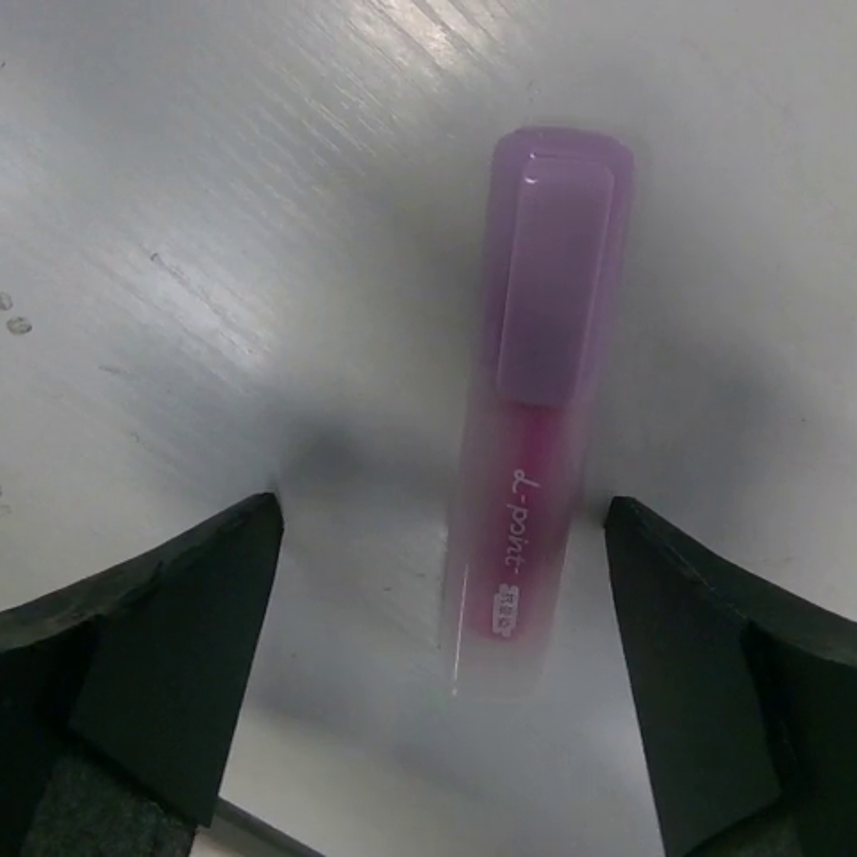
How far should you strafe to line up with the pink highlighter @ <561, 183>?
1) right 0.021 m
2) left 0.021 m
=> 1
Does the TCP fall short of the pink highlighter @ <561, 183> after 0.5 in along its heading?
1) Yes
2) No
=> 1
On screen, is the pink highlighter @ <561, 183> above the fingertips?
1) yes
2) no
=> 1
